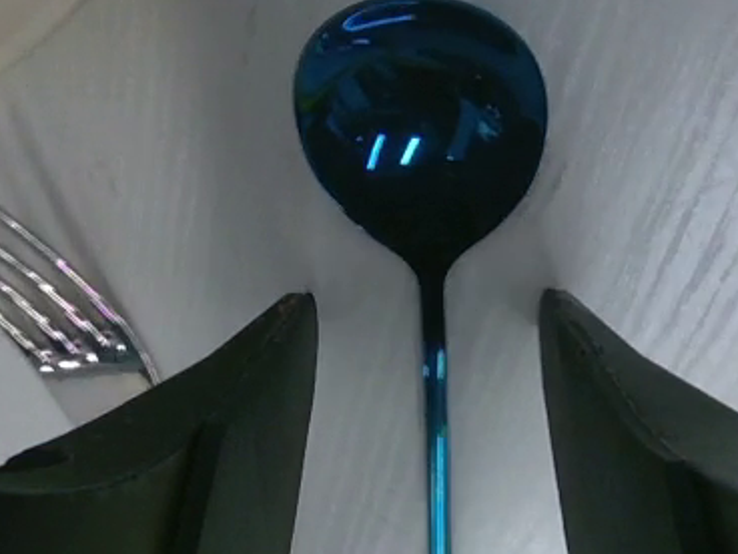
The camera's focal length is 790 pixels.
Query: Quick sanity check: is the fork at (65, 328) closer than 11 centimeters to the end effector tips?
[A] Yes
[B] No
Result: [A]
